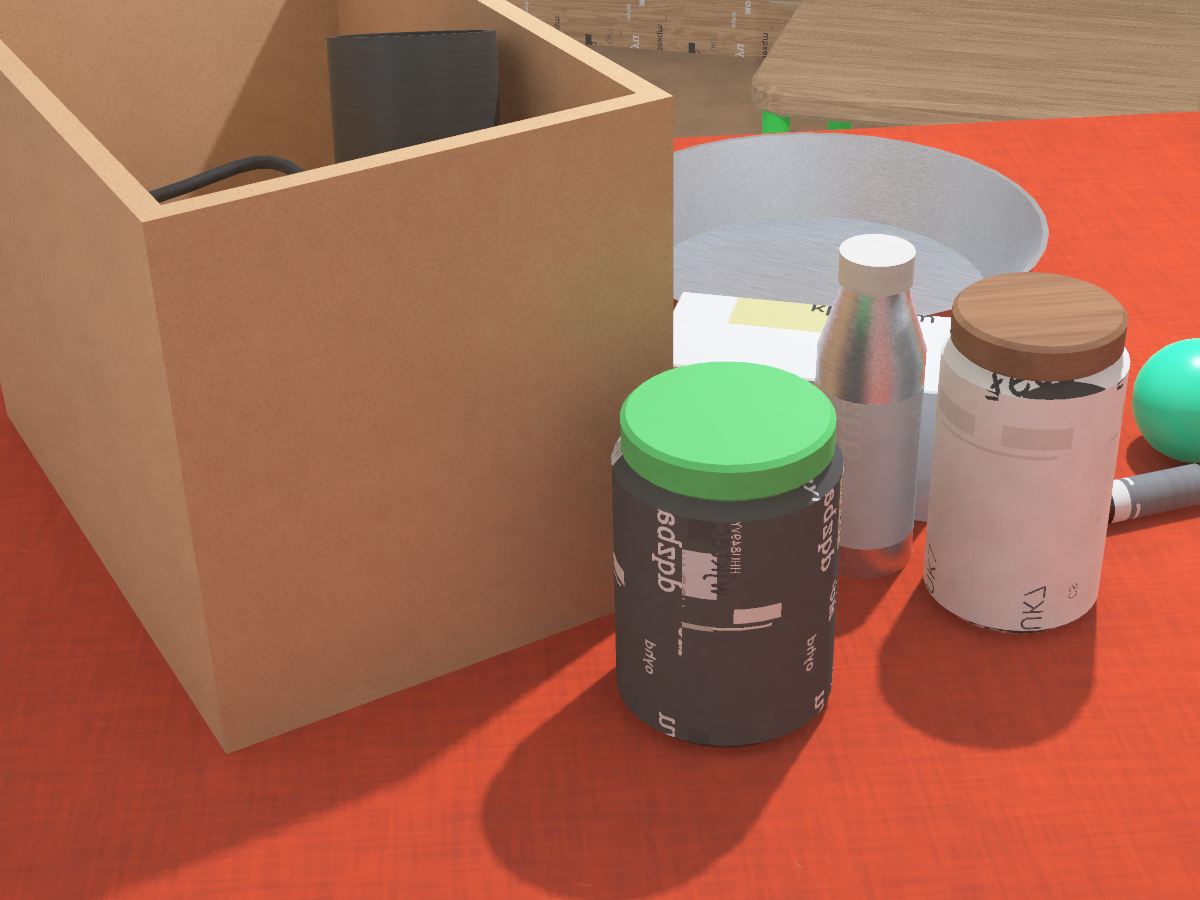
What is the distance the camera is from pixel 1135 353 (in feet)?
3.218

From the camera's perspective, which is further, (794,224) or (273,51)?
(794,224)

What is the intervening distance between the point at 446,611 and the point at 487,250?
0.496 ft

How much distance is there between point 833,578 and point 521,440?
0.423 feet

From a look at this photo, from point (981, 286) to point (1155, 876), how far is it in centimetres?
23.4

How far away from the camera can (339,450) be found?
0.693 metres

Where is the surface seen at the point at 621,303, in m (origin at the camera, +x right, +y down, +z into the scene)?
(0.008, -0.055, 0.729)

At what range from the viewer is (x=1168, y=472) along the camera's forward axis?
2.788 ft

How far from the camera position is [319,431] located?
0.685 metres

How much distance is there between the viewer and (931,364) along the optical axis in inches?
33.02

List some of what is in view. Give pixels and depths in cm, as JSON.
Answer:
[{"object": "bottle", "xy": [875, 401], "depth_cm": 77.2}]

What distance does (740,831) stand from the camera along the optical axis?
68.7cm

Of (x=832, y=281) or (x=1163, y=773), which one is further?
(x=832, y=281)

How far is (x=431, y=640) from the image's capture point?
756mm

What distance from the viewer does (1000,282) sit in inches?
29.82

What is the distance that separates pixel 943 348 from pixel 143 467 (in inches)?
12.18

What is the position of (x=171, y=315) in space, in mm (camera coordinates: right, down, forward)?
(-141, -44, 634)

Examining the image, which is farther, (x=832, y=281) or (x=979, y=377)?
(x=832, y=281)
